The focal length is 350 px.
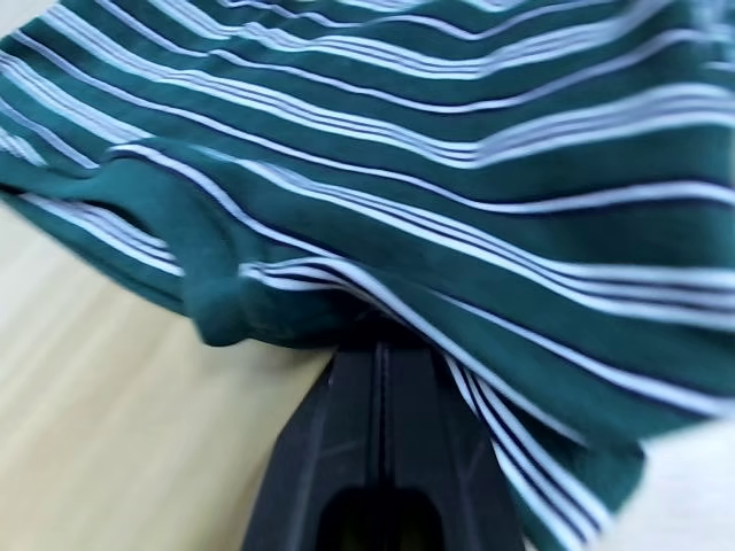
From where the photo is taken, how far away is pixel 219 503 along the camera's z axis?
3.52 inches

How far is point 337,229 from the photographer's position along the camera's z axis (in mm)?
100

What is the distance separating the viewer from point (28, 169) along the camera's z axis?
13.6 cm

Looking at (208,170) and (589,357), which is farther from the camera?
(208,170)

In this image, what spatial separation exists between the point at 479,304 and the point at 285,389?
54mm

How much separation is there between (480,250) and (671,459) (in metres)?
0.06

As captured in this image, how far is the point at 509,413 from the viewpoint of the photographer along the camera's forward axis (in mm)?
78

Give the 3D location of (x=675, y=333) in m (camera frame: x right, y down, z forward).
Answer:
(0.073, 0.009, 0.085)

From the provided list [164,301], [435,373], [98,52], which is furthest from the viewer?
[98,52]

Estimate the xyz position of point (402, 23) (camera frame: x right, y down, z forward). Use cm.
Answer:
(1.1, -11.3, 14.4)

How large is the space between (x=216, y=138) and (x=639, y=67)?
0.15 meters

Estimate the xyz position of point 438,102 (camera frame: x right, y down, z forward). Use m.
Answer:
(0.023, -0.071, 0.127)

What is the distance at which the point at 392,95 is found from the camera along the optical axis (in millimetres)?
131

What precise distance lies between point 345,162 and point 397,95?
0.122 feet

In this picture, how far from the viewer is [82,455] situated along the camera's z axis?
10.0 centimetres

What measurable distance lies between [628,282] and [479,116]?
73mm

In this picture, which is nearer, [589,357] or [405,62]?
[589,357]

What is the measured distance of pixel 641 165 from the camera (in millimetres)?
96

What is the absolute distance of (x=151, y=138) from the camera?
0.14 metres

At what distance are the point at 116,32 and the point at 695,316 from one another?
26.3 cm

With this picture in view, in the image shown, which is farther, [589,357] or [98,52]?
[98,52]

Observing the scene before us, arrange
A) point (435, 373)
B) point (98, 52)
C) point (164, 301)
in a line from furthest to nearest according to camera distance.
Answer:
point (98, 52) → point (164, 301) → point (435, 373)

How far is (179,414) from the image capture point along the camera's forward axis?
3.98 inches
